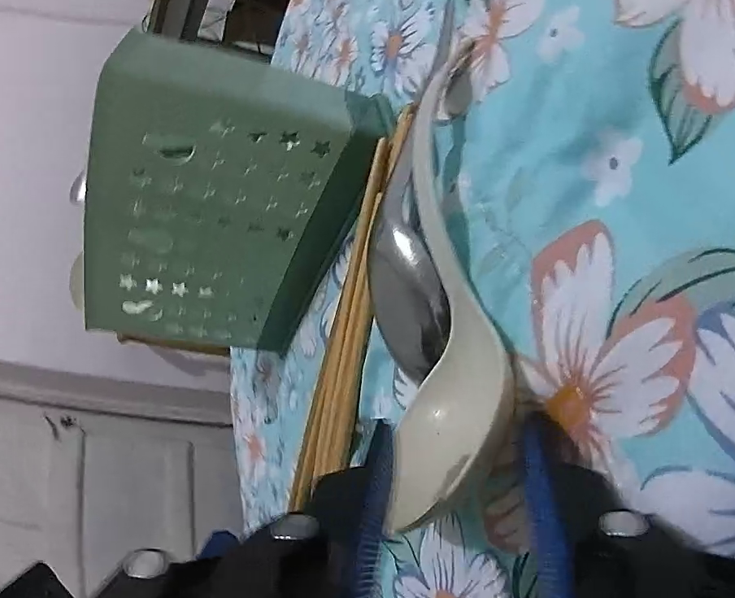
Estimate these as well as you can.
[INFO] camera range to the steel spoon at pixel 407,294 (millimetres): 164
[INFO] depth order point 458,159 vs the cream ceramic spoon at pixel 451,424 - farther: point 458,159
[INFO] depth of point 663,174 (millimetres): 86
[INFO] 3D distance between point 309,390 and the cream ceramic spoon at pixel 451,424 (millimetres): 156
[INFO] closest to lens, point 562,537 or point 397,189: point 562,537
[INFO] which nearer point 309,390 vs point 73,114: point 309,390
